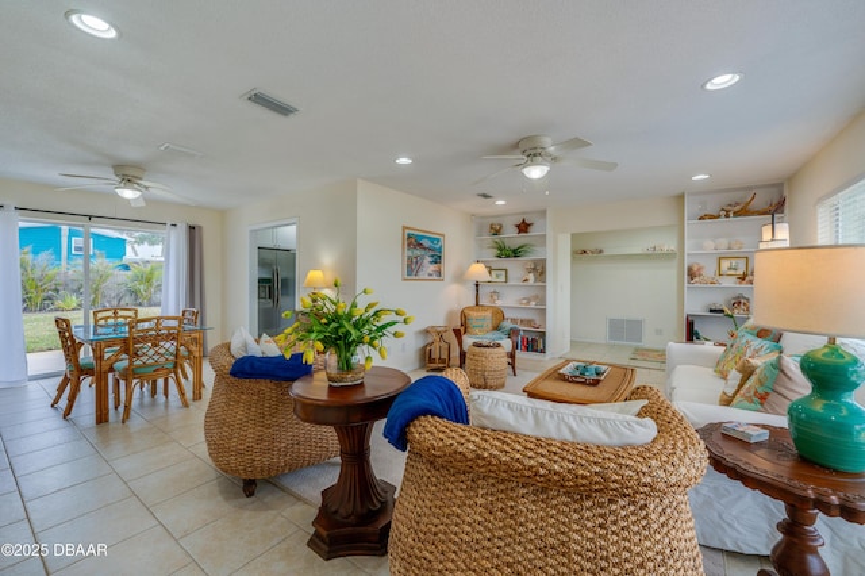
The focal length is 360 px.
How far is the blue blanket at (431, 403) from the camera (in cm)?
121.3
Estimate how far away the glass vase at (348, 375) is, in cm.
178.0
